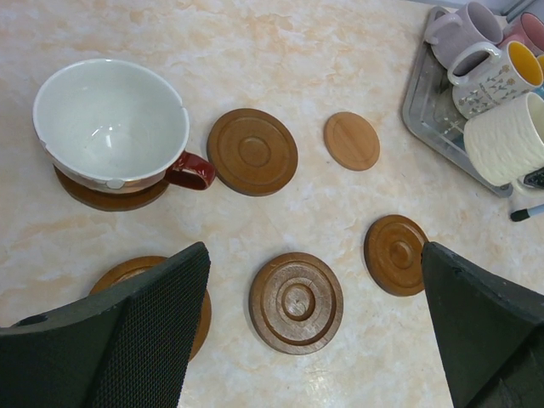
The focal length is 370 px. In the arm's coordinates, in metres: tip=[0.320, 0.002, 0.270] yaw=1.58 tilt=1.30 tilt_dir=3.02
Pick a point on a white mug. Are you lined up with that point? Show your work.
White mug: at (110, 119)
Where the gripper would land if lowered straight down: (205, 315)
Offset right in the picture ≈ -0.116 m
Offset up in the picture ≈ 0.170 m
Picture right, in the arm's axes = (cos(yaw), sin(yaw)) = (cos(1.58), sin(1.58)) = (-0.009, 1.000)
Picture up, in the arm's axes = (-sin(yaw), cos(yaw)) = (-1.000, -0.009)
Move = offset right · picture right + offset up · picture up = -0.116 · (-0.009, 1.000) + 0.170 · (-1.000, -0.009) = (-0.169, -0.118) m
Goal = tip + move = (0.320, 0.002) + (-0.169, -0.118) = (0.151, -0.116) m
Length of the move = √((-0.169)² + (-0.118)²) = 0.206 m
Lined up (within 0.02 m)? 0.206 ≥ 0.02, so no
